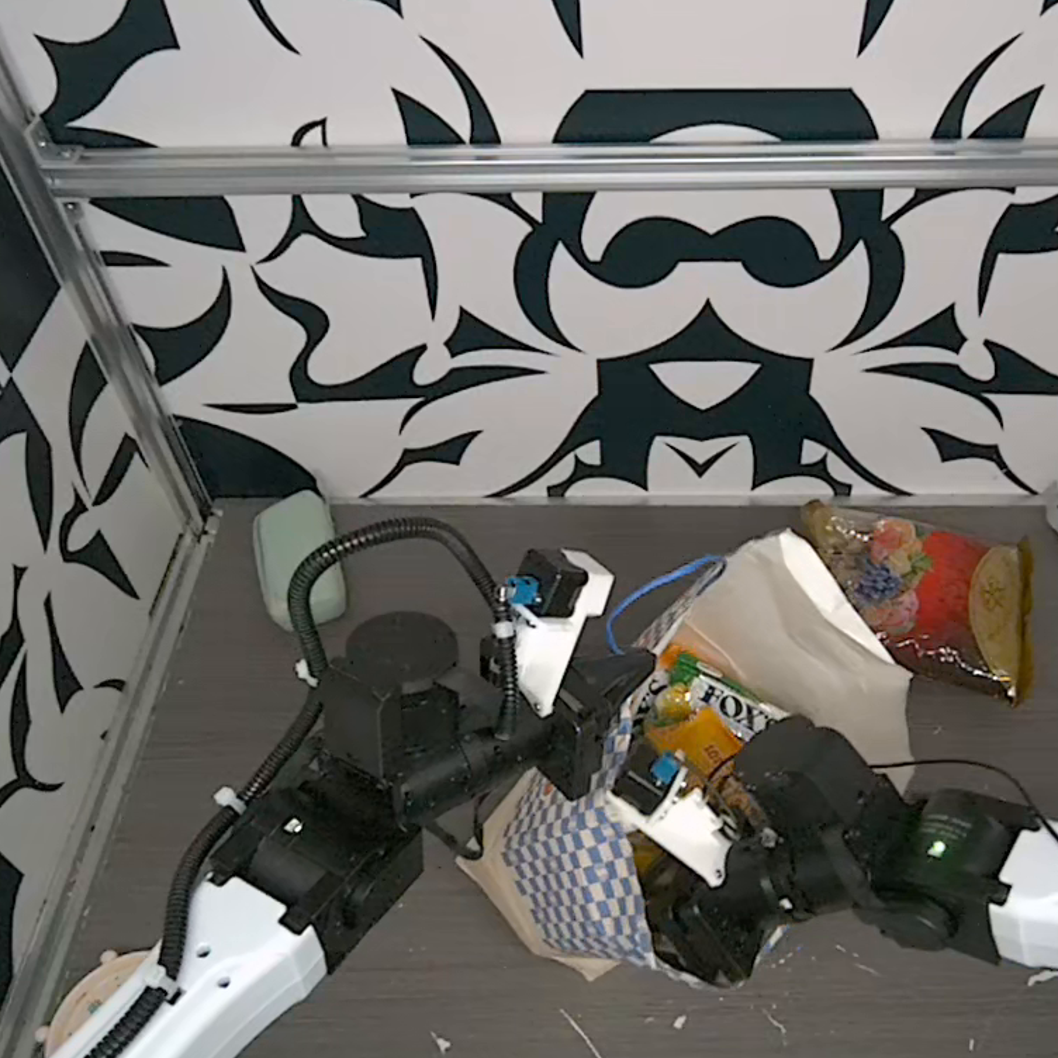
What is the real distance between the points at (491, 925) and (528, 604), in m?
0.359
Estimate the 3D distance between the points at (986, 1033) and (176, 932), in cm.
64.1
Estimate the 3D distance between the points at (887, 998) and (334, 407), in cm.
83.3
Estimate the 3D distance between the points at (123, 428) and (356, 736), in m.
0.800
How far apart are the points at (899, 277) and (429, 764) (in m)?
0.738
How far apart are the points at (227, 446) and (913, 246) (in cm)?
78.5
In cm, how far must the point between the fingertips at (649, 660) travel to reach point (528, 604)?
13.7
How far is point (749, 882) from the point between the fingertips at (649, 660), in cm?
15.6
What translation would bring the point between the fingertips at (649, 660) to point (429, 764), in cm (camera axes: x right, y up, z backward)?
-11.9, -5.1, 12.1
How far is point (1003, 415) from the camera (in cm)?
120.0
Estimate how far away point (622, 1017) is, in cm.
86.3
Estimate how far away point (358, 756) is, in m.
0.536
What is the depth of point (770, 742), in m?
0.610
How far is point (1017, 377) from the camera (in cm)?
116.5
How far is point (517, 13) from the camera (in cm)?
86.5
